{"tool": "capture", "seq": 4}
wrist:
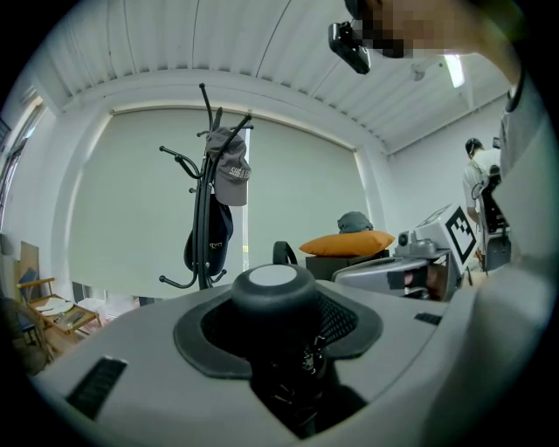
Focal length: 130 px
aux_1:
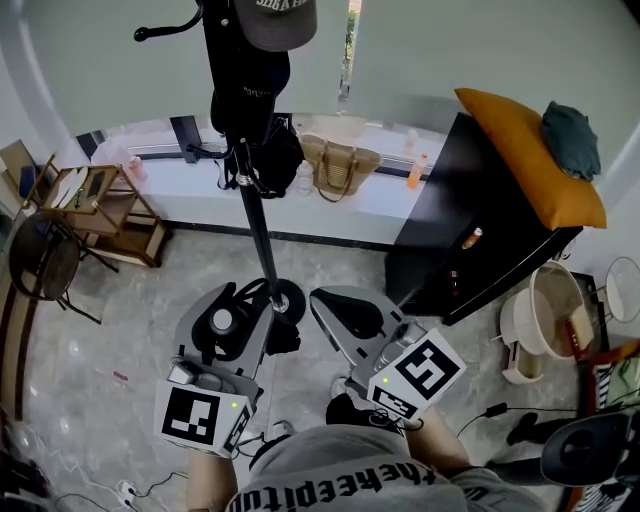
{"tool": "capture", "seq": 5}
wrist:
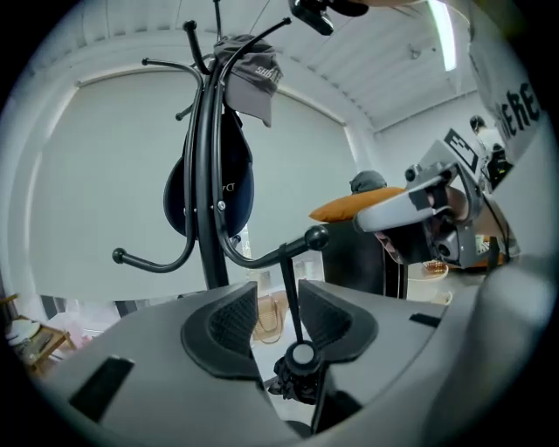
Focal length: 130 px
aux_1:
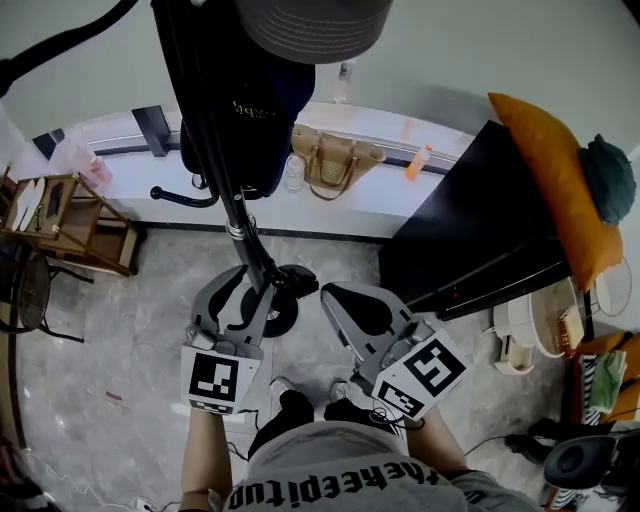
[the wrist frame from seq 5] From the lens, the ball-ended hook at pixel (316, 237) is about 10 centimeters away.
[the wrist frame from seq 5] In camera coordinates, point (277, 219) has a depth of 93 centimeters.
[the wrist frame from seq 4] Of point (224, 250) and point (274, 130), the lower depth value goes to point (224, 250).
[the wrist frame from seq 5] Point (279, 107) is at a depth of 111 centimeters.
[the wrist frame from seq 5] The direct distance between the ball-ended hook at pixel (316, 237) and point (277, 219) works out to 83 centimeters.
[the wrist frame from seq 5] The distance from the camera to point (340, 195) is 139 centimeters.
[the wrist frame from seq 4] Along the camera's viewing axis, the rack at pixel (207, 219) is 36 centimeters out.
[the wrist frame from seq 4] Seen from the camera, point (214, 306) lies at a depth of 7 centimeters.
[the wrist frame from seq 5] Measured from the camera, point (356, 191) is 69 centimeters away.
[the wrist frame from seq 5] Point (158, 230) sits 56 centimeters from the camera.
